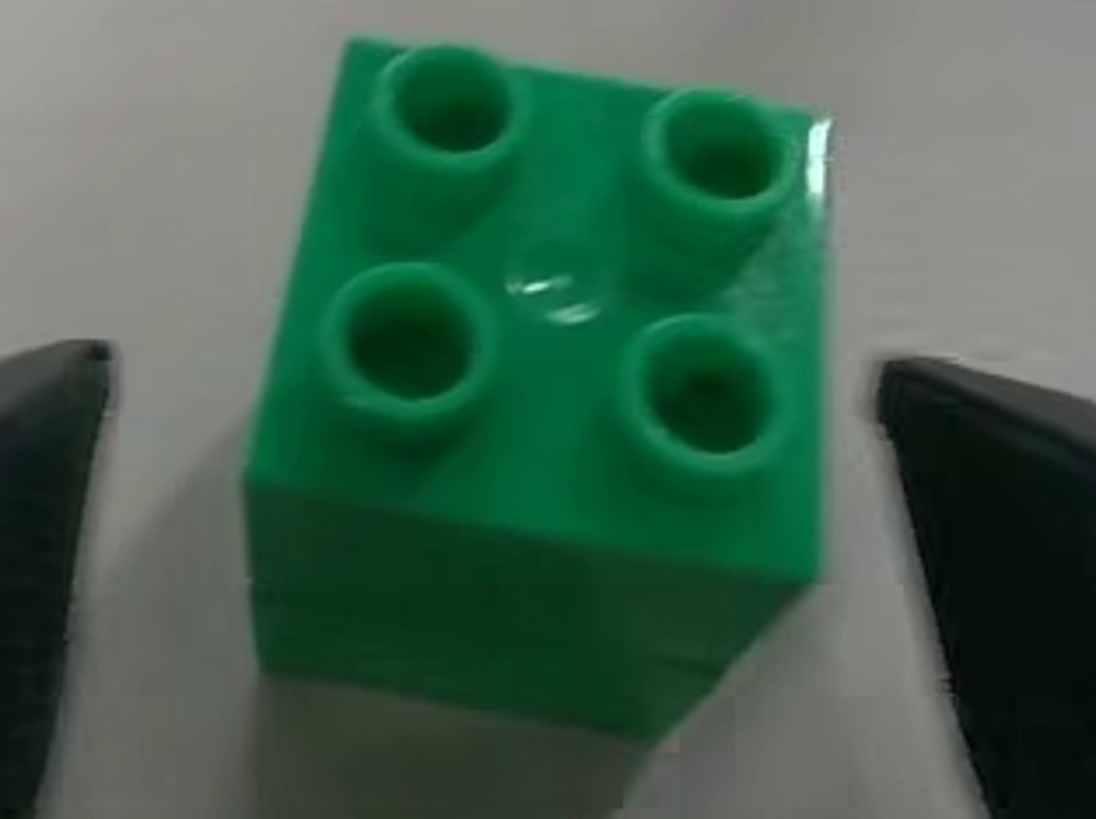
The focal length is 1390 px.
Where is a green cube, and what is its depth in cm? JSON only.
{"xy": [540, 386], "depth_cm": 8.5}
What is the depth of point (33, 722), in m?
0.082
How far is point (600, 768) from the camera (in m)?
0.106
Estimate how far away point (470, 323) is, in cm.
8.1
